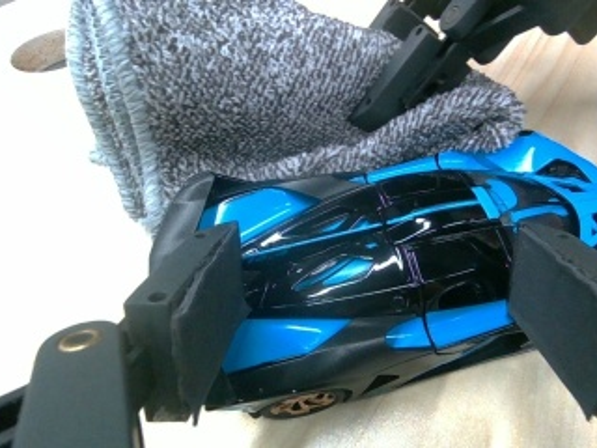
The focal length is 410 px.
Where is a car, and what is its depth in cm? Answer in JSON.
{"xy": [377, 247], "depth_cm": 10.9}
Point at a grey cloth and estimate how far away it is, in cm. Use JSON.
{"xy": [221, 83], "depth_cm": 12.4}
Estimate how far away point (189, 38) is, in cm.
12.0
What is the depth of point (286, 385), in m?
0.094
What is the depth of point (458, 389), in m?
0.114
